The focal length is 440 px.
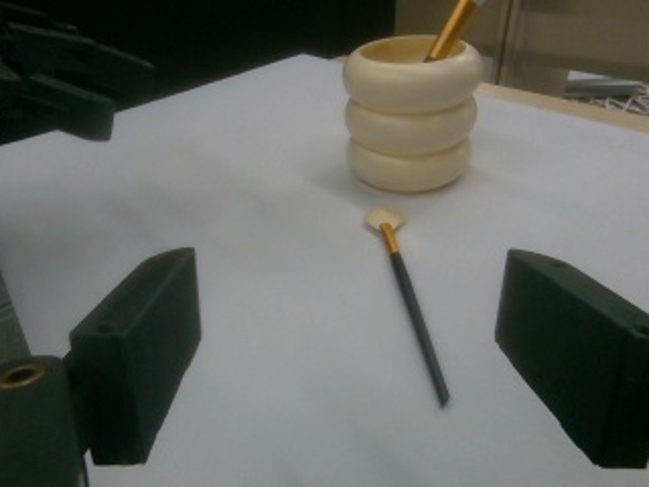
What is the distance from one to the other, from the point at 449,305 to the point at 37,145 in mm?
492

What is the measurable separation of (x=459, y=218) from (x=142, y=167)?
0.990 ft

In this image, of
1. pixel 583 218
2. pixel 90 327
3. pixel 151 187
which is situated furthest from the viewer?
pixel 151 187

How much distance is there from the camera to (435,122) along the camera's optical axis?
315 mm

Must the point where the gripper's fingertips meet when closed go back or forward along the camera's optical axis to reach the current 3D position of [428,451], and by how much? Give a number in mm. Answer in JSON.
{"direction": "forward", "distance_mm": 75}

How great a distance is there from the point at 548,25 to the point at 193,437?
1712mm

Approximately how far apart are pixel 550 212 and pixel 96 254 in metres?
0.331

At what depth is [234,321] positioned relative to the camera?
25.6 centimetres

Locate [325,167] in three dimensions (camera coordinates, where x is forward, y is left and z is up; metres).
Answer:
(0.401, -0.001, 0.069)

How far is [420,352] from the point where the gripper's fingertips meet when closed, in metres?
0.135

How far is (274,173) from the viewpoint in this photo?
399 mm

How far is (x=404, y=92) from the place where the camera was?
11.87 inches

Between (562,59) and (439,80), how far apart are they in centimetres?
149.7

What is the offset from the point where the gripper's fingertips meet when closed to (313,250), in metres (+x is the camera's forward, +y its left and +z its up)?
(0.192, 0.012, 0.002)

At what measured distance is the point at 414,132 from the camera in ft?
1.043

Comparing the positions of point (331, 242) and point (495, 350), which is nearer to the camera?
point (495, 350)

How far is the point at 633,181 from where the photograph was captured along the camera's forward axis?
343mm

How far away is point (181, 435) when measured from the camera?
20.1cm

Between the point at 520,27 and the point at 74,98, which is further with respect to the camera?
the point at 520,27

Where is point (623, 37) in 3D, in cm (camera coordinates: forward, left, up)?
(135.4, -90.0, 62.0)

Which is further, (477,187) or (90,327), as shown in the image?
(477,187)

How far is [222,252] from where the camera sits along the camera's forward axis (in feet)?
1.016

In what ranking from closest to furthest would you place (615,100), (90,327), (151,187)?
(90,327) → (151,187) → (615,100)

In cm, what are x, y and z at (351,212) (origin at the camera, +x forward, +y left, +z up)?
(34.0, -2.1, 2.4)

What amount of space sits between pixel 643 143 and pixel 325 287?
12.60 inches

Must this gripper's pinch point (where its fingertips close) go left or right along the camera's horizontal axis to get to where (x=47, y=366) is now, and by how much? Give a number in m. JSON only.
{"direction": "left", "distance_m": 0.044}

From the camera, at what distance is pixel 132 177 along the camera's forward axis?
16.22 inches
